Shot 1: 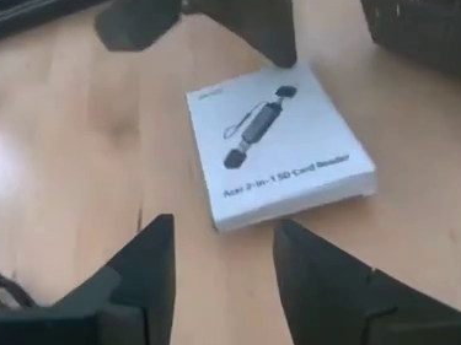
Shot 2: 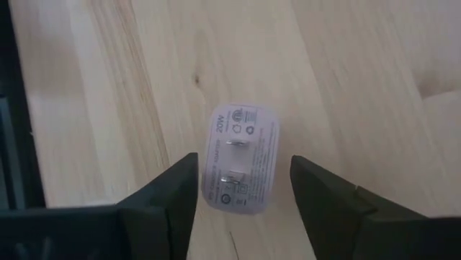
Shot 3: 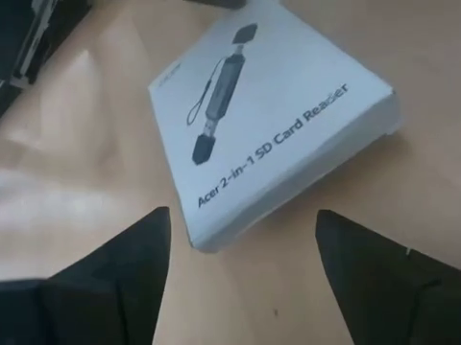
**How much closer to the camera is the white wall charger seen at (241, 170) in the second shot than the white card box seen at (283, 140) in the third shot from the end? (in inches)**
5.7 inches.

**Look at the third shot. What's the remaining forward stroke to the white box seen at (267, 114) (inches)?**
About 1.0 inches.

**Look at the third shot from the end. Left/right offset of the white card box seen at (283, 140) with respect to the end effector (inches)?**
Right 1.5 inches.

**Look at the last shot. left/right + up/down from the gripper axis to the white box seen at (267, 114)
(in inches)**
Right 0.2 inches, up 1.3 inches.

